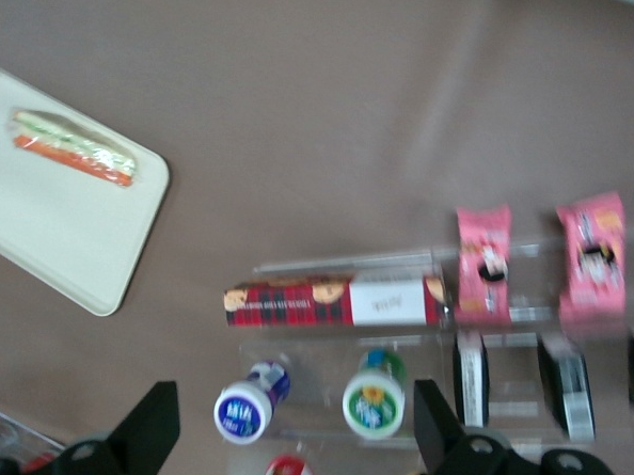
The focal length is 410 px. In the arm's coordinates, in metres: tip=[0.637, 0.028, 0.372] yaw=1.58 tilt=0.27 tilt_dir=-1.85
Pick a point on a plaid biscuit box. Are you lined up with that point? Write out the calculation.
Plaid biscuit box: pixel (381, 296)
Going straight down, the gripper lands at: (386, 281)
Offset right in the image ≈ -0.004 m
Offset up in the image ≈ -0.014 m
Image right, in the arm's axes = (cos(yaw), sin(yaw)) = (cos(1.58), sin(1.58)) = (-0.009, 1.000)
Image up, in the arm's axes = (-sin(yaw), cos(yaw)) = (-1.000, -0.009)
Move = offset right × image right + offset up × image up = -0.004 × (-0.009, 1.000) + (-0.014) × (-1.000, -0.009) = (0.014, -0.004) m
Goal = tip + move = (0.637, 0.028) + (0.014, -0.004) = (0.651, 0.024) m
Length of the move = √(0.014² + (-0.004)²) = 0.015 m
Lined up (within 0.02 m)? 0.015 < 0.02, so yes
